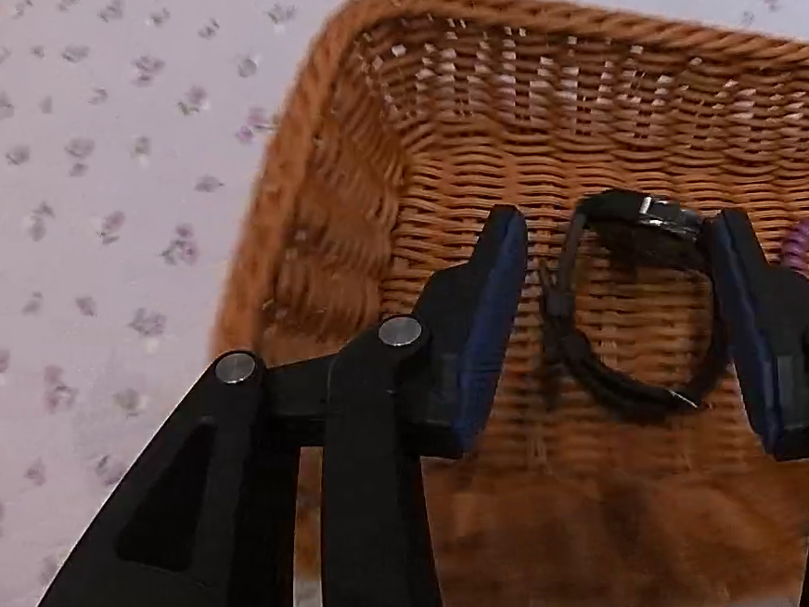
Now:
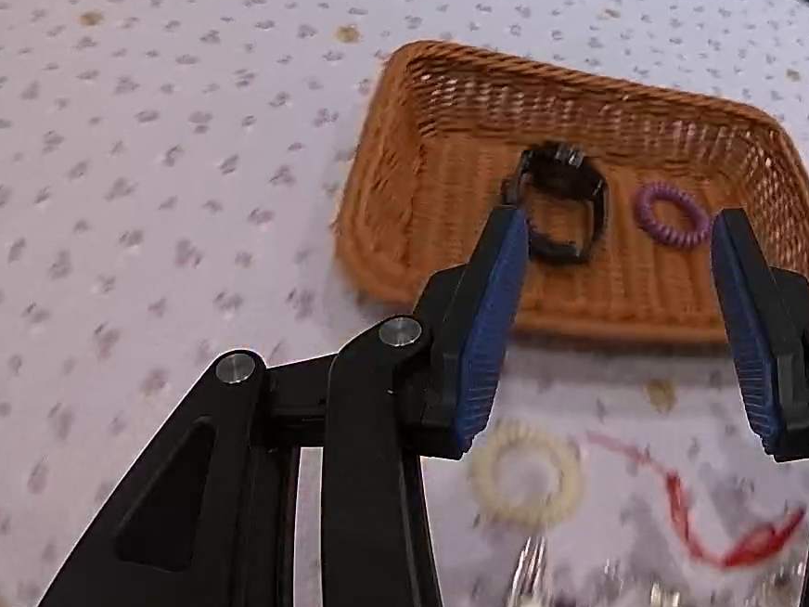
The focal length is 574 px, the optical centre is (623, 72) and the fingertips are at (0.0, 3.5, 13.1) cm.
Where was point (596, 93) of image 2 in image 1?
[711, 63]
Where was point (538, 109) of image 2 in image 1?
[606, 93]
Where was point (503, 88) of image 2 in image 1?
[541, 61]
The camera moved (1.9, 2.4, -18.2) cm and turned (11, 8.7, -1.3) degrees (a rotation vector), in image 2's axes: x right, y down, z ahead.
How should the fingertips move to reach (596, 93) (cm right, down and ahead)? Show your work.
In image 1: (711, 63)
Lens distortion: small
Corrected for the turn = (711, 63) rotated by (-11, -8.7, 1.3) degrees = (623, 175)
Shift in y = 175 - 93 = 82 px
Pixels from centre = 175 - 72 = 103 px
Depth = (focal length · move down - pixels from centre · move ahead) / shift = (574 · 2.4 - 103 · (-18.2)) / 82 = (1377.6 - (-1874.6)) / 82 = 3252.2 / 82 = 39.7 cm
Right of the camera = (x - centre x) · depth / focal length = (596 - 623) · 39.7 / 574 = -1.9 cm
Down from the camera = (y - centre y) · depth / focal length = (93 - 72) · 39.7 / 574 = 1.5 cm
Offset = (right, down, depth) - fingertips = (-1.9, 1.5, 39.7) - (0.0, 3.5, 13.1) = (-1.9, -2.0, 26.6) cm
Would closing now pinch that exact spot? no
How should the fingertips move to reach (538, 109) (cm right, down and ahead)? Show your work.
In image 1: (606, 93)
Lens distortion: small
Corrected for the turn = (606, 93) rotated by (-11, -8.7, 1.3) degrees = (514, 206)
Shift in y = 206 - 109 = 97 px
Pixels from centre = 206 - 72 = 134 px
Depth = (focal length · move down - pixels from centre · move ahead) / shift = (574 · 2.4 - 134 · (-18.2)) / 97 = (1377.6 - (-2438.8)) / 97 = 3816.4 / 97 = 39.3 cm
Right of the camera = (x - centre x) · depth / focal length = (538 - 623) · 39.3 / 574 = -5.8 cm
Down from the camera = (y - centre y) · depth / focal length = (109 - 72) · 39.3 / 574 = 2.5 cm
Offset = (right, down, depth) - fingertips = (-5.8, 2.5, 39.3) - (0.0, 3.5, 13.1) = (-5.8, -1.0, 26.2) cm
Would closing now pinch that exact spot? no
